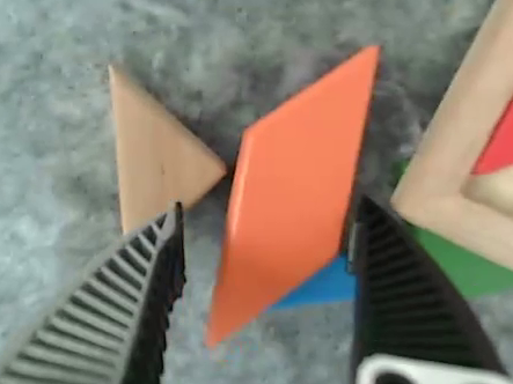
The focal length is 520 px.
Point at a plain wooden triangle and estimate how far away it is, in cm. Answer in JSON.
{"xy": [153, 157], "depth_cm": 12.0}
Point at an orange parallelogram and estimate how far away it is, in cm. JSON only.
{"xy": [292, 192], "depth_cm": 11.4}
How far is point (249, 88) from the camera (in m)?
0.126
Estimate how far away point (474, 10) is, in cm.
12.3
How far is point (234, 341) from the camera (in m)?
0.139
